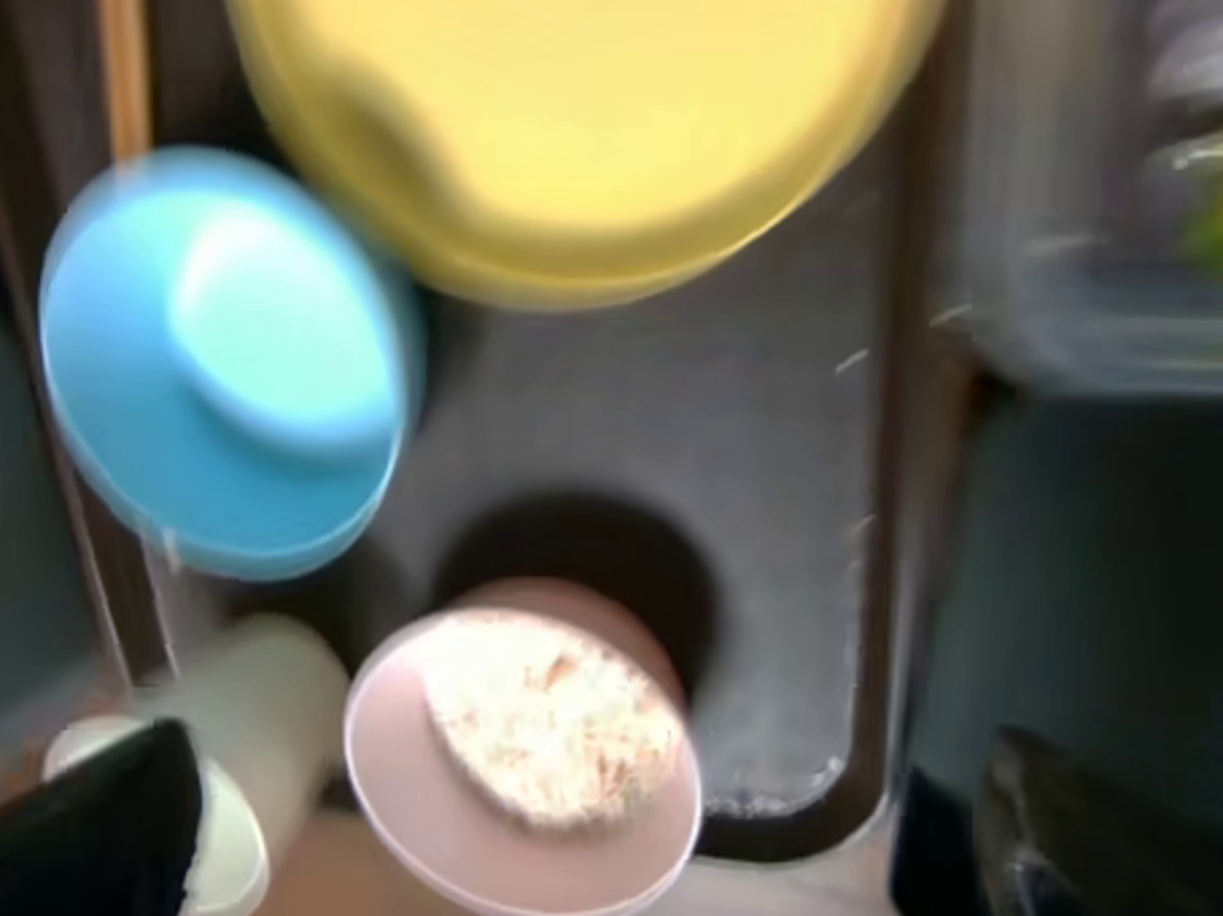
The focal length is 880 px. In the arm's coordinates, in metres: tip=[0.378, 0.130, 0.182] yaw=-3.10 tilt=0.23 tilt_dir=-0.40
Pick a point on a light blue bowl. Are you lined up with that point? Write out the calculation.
Light blue bowl: pixel (227, 319)
Where the gripper would land: (707, 395)
Error right in the image ~ -0.163 m
Error up in the image ~ 0.017 m
Image right, in the arm's axes = (cos(yaw), sin(yaw)) = (cos(-3.10), sin(-3.10)) = (-0.999, -0.042)
Image up, in the arm's axes = (-sin(yaw), cos(yaw)) = (0.042, -0.999)
Move = error right * image right + error up * image up = -0.163 * (-0.999, -0.042) + 0.017 * (0.042, -0.999) = (0.164, -0.010) m
New position = tip + move = (0.378, 0.130) + (0.164, -0.010) = (0.542, 0.120) m
Length of the move = sqrt(0.164**2 + (-0.010)**2) = 0.164 m
Lined up (within 0.02 m)? 0.164 >= 0.02, so no
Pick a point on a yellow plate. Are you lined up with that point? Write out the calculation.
Yellow plate: pixel (569, 144)
Where the gripper would land: (707, 395)
Error right in the image ~ -0.043 m
Error up in the image ~ 0.073 m
Image right, in the arm's axes = (cos(yaw), sin(yaw)) = (cos(-3.10), sin(-3.10)) = (-0.999, -0.042)
Image up, in the arm's axes = (-sin(yaw), cos(yaw)) = (0.042, -0.999)
Move = error right * image right + error up * image up = -0.043 * (-0.999, -0.042) + 0.073 * (0.042, -0.999) = (0.046, -0.071) m
New position = tip + move = (0.378, 0.130) + (0.046, -0.071) = (0.424, 0.059) m
Length of the move = sqrt(0.046**2 + (-0.071)**2) = 0.085 m
Lined up (within 0.02 m)? 0.085 >= 0.02, so no
